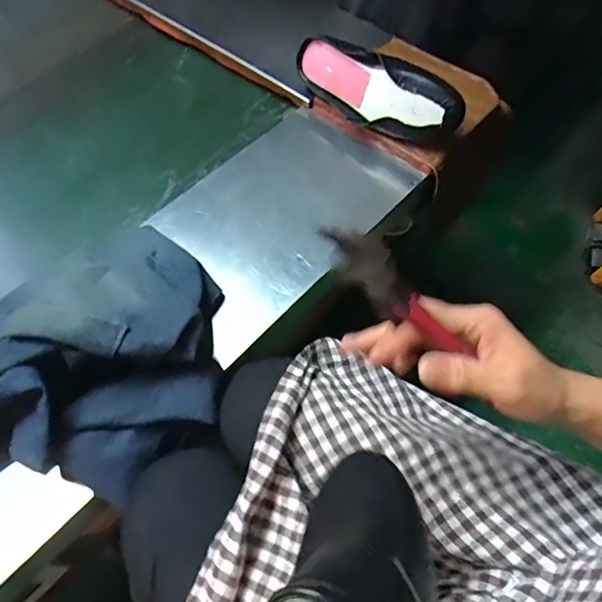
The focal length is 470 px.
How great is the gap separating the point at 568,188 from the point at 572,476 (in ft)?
4.638

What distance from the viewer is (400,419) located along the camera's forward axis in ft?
1.483

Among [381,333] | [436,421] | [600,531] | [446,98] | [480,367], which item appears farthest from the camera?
[446,98]

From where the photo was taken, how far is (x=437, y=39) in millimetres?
1380

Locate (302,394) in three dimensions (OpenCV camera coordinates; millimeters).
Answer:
(1, 86, 432)

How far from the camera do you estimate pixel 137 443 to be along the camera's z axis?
0.484 m

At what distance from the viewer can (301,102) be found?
0.785 metres

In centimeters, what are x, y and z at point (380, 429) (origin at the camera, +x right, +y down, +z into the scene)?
(7.0, 11.3, 41.8)

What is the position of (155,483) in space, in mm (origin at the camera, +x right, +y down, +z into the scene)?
(-144, 181, 471)

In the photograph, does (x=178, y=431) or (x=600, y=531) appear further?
(x=178, y=431)

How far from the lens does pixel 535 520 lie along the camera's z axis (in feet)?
1.286

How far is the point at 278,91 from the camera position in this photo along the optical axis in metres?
0.803

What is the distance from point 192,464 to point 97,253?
0.888 ft

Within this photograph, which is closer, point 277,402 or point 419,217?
point 277,402

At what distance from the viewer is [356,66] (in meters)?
0.693

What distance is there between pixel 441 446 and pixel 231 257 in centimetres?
36.8

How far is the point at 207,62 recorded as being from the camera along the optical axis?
2.912 ft

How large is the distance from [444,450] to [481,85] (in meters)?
0.620

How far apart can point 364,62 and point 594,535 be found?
24.69 inches

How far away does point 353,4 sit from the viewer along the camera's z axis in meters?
1.082

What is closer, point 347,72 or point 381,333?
point 381,333

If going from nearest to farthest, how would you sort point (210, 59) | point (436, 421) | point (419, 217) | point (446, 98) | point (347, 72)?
point (436, 421) → point (446, 98) → point (347, 72) → point (210, 59) → point (419, 217)

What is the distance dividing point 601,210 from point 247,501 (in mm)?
1573
